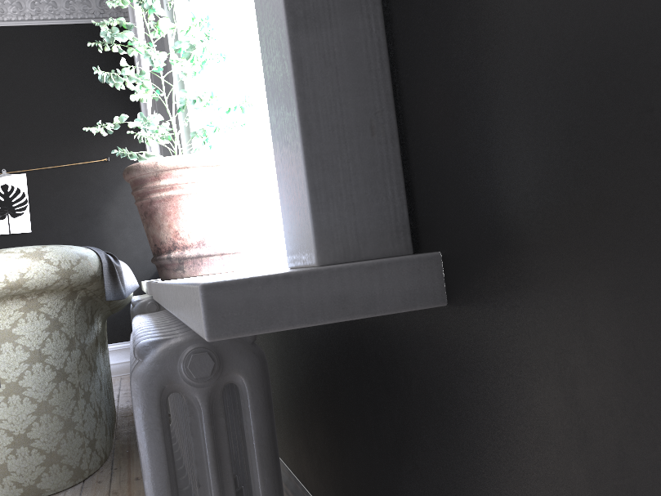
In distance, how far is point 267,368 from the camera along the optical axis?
134 cm

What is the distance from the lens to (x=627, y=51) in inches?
21.0

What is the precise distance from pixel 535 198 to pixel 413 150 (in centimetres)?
29

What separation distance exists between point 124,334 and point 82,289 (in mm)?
3890

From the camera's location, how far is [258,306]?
0.83 metres

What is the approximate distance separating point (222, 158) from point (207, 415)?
37.9 inches

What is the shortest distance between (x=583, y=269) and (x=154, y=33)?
2.07 metres

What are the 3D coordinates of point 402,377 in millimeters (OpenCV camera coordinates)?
(107, 193, 1075)

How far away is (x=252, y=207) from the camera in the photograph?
261cm

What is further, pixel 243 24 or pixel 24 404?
pixel 24 404

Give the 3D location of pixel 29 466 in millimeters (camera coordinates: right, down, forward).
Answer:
(-1345, 980, 3223)

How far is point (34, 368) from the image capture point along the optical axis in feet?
10.7

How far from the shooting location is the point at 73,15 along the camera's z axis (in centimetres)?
722

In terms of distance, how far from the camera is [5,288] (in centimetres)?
306

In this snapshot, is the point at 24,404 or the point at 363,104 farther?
the point at 24,404

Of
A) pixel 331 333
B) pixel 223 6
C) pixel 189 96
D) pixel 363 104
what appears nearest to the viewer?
pixel 363 104

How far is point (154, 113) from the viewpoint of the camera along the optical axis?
4.36m

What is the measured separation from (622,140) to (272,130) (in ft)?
2.04

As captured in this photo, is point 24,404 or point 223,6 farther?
point 24,404

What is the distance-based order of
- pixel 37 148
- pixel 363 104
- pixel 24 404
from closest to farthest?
pixel 363 104 → pixel 24 404 → pixel 37 148

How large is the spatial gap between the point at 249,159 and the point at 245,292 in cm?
184

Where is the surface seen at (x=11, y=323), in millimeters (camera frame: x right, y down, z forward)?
(-1412, 333, 3211)

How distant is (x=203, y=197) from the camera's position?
6.76ft
